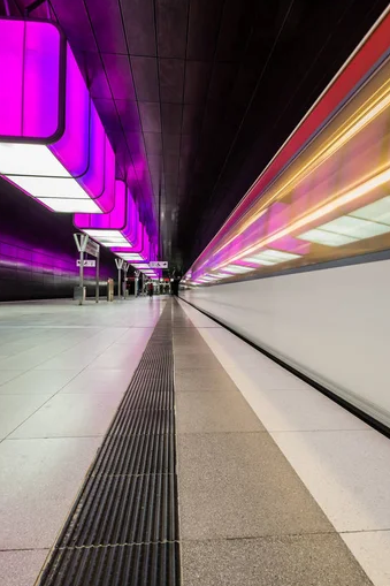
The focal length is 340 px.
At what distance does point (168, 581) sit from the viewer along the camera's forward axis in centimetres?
113

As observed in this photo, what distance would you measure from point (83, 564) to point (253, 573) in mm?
569

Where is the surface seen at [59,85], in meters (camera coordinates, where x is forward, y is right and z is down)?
(4.72, -1.88, -2.86)

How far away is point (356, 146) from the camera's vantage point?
2588 millimetres

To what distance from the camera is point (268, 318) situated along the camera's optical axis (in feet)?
15.9

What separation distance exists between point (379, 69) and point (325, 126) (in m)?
0.90

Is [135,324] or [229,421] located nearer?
[229,421]

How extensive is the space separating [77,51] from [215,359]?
5561mm

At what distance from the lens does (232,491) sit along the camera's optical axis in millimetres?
1592

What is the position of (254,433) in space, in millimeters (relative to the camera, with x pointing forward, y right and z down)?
(2239, 387, 905)

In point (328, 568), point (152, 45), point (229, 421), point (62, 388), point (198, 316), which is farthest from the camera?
point (198, 316)

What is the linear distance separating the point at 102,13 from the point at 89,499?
5.98 metres

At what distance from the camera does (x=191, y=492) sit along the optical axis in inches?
62.8

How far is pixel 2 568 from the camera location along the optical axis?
1152 millimetres

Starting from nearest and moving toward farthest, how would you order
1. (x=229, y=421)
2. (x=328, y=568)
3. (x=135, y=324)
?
1. (x=328, y=568)
2. (x=229, y=421)
3. (x=135, y=324)

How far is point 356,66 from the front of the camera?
2.45 meters

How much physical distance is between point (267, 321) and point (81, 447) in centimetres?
337

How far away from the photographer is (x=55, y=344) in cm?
572

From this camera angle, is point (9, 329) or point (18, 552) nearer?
point (18, 552)

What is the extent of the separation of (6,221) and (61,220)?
21.3 feet

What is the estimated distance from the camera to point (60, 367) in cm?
406

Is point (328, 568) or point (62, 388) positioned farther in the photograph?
point (62, 388)

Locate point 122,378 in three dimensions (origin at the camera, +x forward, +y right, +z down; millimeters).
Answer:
(3695, -771, 904)
